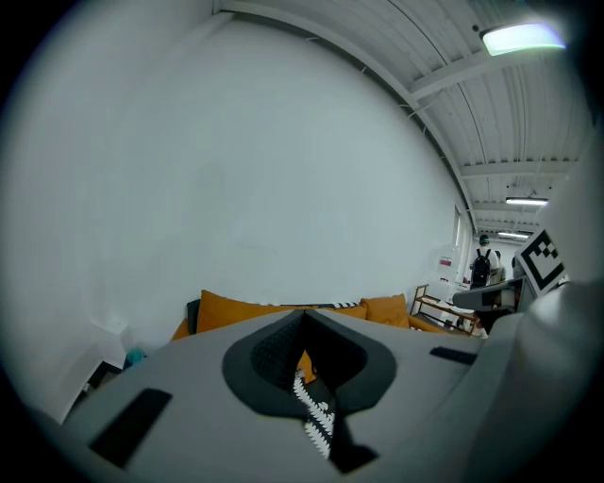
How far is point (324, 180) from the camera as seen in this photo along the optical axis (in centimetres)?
74.5

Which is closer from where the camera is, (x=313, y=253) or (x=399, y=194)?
(x=313, y=253)

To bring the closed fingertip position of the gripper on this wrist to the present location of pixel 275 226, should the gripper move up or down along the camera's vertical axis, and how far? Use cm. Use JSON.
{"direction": "up", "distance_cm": 12.0}

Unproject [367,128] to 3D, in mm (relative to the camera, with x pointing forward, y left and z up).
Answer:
(859, -482, 846)

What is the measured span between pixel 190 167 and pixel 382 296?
147.0 centimetres

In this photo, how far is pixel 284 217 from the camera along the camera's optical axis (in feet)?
2.221

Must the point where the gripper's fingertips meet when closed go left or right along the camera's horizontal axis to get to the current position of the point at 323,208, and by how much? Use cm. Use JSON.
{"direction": "right", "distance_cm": 9.9}

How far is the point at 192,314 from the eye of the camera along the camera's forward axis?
48.0 cm

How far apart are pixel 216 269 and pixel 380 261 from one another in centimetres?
103.9

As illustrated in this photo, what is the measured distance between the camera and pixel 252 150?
0.585 meters

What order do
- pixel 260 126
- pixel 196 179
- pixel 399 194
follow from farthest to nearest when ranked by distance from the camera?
1. pixel 399 194
2. pixel 260 126
3. pixel 196 179

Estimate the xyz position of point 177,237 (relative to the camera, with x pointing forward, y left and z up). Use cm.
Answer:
(49.3, 53.2, 1.6)

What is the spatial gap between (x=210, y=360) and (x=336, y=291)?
2.844 ft

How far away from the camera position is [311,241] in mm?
745

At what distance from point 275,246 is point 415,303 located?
1.606 m

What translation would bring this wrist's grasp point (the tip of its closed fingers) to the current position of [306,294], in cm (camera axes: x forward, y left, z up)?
(64.4, -0.8, -24.1)

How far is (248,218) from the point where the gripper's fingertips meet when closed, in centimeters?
58.3

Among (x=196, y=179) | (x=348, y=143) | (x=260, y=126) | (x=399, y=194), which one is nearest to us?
(x=196, y=179)

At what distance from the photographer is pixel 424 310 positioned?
1.295 metres

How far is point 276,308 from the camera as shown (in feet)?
1.880

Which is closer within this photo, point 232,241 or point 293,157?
point 232,241

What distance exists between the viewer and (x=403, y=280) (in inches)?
44.93

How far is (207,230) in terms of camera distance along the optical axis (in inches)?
21.44

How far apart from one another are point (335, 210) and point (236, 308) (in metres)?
0.684

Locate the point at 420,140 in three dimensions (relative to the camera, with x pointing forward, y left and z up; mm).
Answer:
(1220, -1415, 1225)

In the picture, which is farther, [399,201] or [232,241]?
[399,201]

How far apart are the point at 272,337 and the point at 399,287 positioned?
1423 mm
